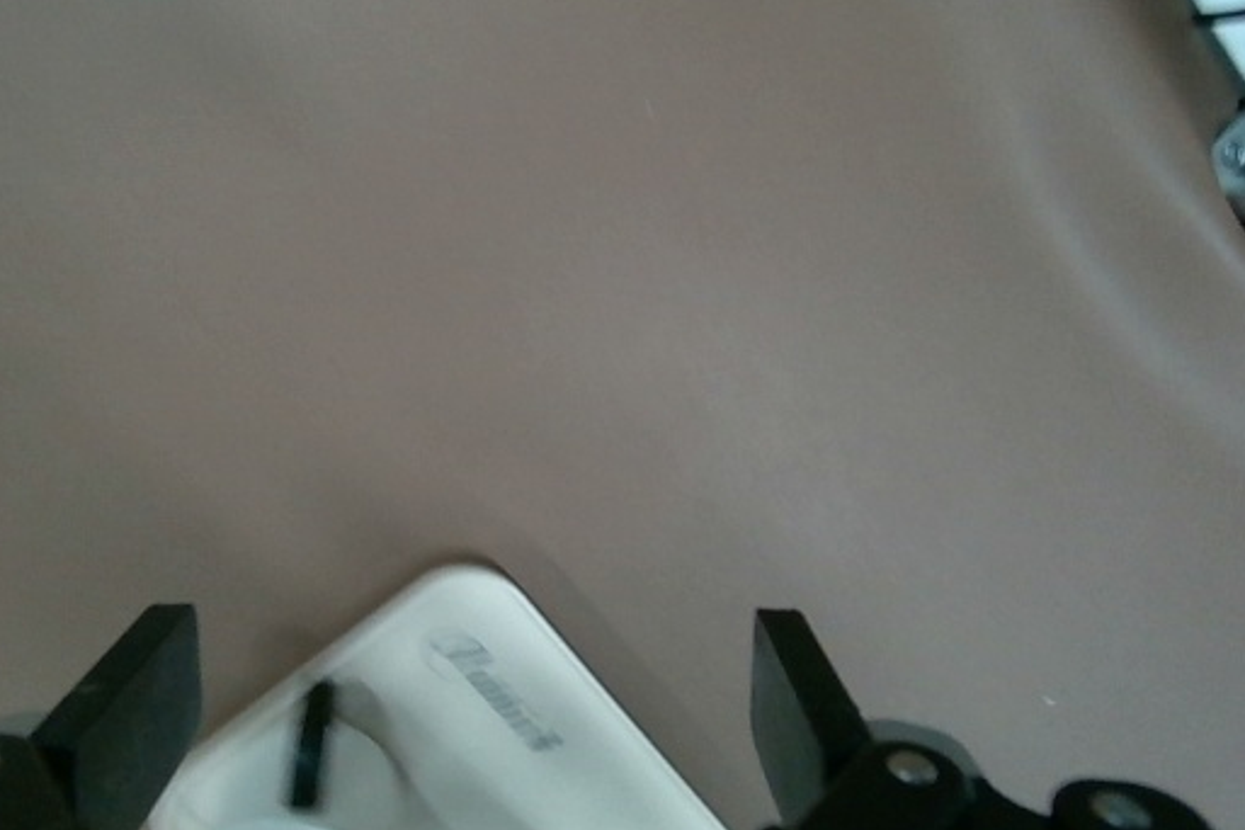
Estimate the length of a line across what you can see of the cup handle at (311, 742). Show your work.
Actual span ≈ 5.8 cm
Opposite edges: (301, 812), (321, 680)
Span in the image = √((321 - 301)² + (812 - 680)²) = 134 px
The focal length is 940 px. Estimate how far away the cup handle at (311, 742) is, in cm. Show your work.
Distance = focal length · actual span / span in the image = 940 · 5.8 / 134 = 40.7 cm
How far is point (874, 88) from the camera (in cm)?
44.9
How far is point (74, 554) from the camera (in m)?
0.446
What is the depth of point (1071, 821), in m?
0.095
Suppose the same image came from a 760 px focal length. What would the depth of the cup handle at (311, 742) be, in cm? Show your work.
Distance = focal length · actual span / span in the image = 760 · 5.8 / 134 = 32.9 cm
